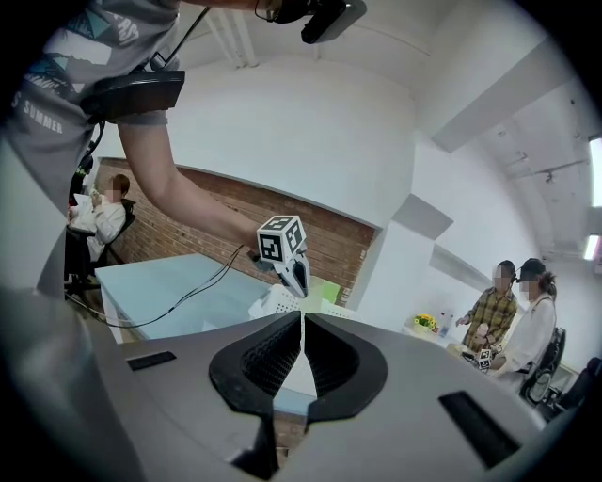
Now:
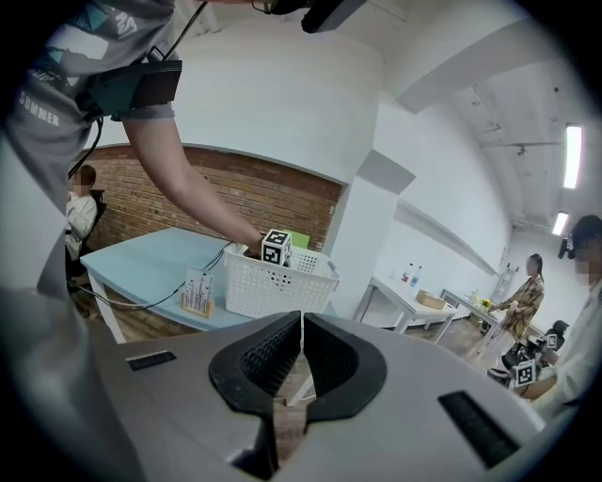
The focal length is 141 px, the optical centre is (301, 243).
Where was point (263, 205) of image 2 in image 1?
hidden
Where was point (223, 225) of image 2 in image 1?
moved
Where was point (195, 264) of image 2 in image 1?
[213, 302]
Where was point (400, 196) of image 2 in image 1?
[436, 241]
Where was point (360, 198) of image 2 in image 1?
[395, 244]
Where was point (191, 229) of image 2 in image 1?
[215, 258]
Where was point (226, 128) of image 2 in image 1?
[261, 163]
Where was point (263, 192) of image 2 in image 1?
hidden
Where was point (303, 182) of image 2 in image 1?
[334, 223]
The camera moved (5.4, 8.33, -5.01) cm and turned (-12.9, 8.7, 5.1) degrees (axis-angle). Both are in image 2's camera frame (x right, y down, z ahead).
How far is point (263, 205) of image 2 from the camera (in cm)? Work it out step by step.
Match in image 1: hidden, so can't triangulate
Depth by eye ≈ 105.0 cm
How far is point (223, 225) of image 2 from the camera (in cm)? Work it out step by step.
Match in image 1: it moved, so can't triangulate
Depth by eye ≈ 33.9 cm
